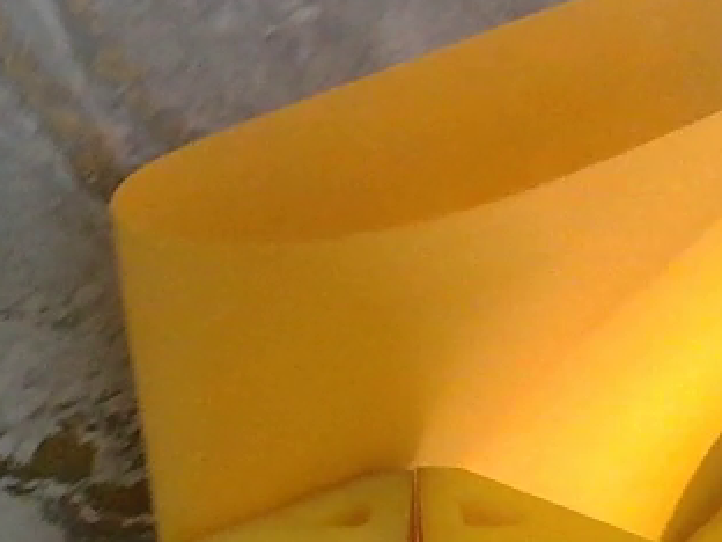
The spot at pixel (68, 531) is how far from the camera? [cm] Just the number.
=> 8.3
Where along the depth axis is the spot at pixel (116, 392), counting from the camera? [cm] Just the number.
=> 8.2
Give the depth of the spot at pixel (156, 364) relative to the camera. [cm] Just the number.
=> 8.0
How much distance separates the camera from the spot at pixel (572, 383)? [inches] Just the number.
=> 4.4
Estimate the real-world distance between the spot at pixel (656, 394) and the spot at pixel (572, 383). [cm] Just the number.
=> 2.1
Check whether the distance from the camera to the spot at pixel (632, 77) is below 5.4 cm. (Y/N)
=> N.
